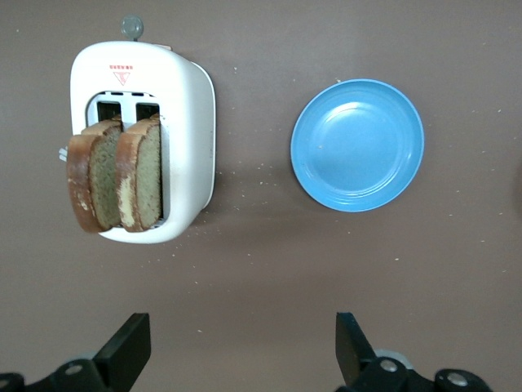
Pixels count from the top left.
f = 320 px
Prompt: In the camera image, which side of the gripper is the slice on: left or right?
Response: left

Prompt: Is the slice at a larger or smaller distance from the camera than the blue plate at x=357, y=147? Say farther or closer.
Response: closer

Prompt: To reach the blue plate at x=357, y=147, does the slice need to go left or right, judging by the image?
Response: right

